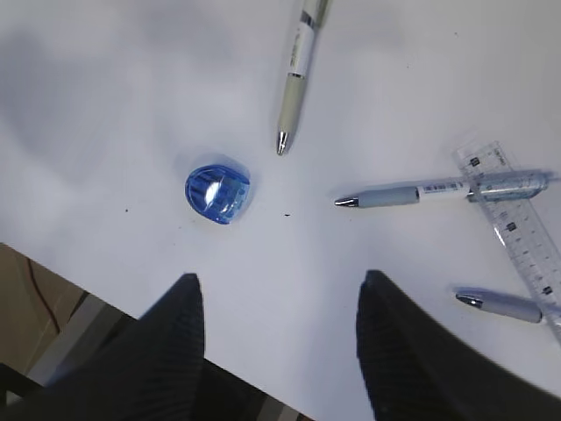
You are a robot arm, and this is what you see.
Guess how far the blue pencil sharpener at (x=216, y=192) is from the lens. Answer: 29.1 cm
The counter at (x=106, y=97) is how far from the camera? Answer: 31.2 cm
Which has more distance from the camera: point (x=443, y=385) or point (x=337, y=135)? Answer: Point (x=337, y=135)
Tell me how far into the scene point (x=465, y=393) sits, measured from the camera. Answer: 6.5 cm
